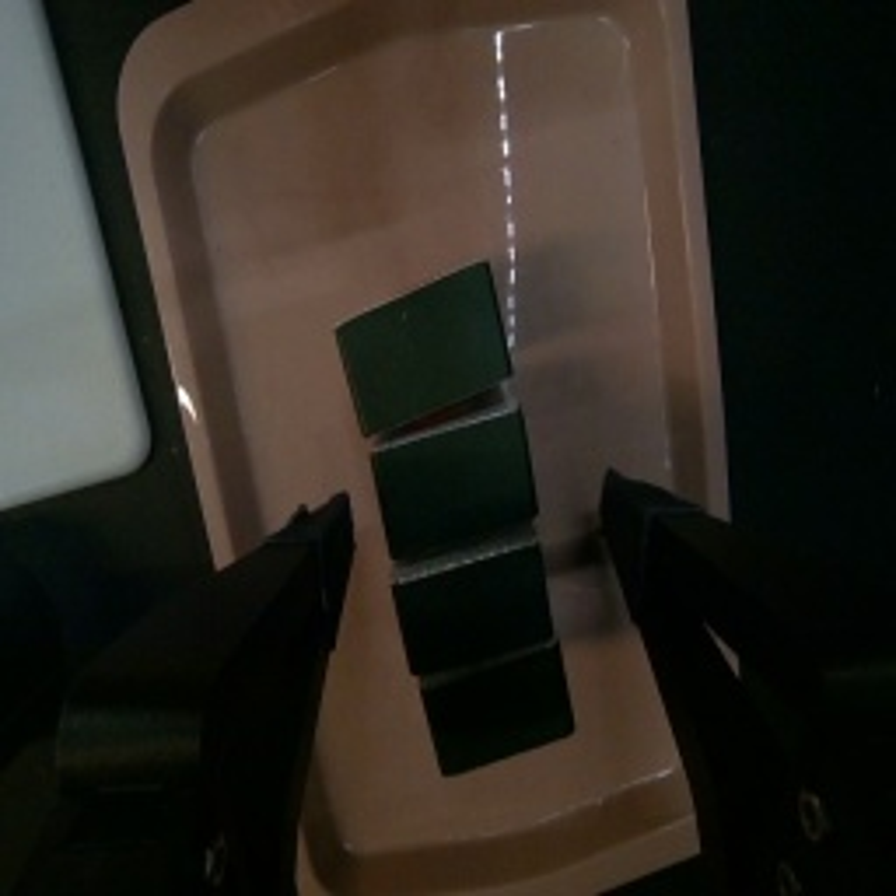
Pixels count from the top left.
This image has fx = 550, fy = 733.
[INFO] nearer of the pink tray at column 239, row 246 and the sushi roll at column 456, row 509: the sushi roll
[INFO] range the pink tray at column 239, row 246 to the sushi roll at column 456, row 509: 0.087 m
